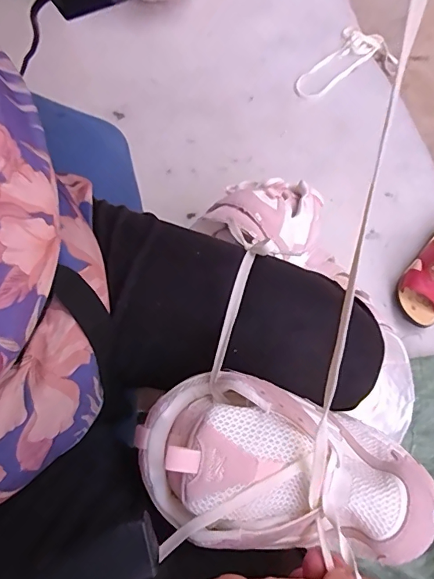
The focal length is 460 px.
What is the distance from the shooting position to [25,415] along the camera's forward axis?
0.29 metres

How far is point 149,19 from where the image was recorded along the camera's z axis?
1.10 metres

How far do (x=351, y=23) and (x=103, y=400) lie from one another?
3.521 feet

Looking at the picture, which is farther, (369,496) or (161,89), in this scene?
(161,89)

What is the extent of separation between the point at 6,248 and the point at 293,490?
241mm

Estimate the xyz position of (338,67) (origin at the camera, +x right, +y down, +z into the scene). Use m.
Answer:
(0.256, -0.466, 1.071)

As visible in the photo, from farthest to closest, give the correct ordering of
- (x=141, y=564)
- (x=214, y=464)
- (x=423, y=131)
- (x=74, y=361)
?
1. (x=423, y=131)
2. (x=74, y=361)
3. (x=214, y=464)
4. (x=141, y=564)

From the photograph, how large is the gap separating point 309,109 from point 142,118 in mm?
345

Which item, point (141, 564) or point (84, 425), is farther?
point (84, 425)

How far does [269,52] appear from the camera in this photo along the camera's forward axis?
1.09 meters

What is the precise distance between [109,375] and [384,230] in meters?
0.70

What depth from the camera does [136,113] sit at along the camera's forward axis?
0.98 meters

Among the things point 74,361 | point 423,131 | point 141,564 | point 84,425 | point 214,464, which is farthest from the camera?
point 423,131

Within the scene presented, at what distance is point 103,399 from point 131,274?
109 millimetres

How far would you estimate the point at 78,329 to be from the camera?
32.3 centimetres

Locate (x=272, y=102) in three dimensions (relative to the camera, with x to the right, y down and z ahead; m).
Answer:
(0.111, -0.383, 1.027)

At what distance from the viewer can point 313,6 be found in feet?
3.72

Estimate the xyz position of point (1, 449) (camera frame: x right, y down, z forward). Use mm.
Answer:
(-144, 107, 284)

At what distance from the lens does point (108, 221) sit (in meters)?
0.41

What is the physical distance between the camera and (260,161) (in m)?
0.97

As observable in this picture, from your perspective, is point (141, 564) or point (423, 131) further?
point (423, 131)

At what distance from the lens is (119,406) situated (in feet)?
1.37

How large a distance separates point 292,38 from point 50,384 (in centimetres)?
104.7
